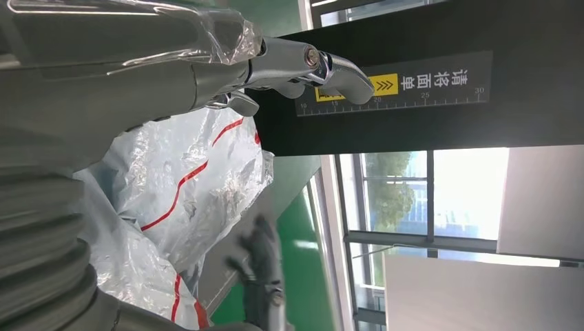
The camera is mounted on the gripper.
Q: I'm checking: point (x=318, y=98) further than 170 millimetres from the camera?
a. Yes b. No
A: a
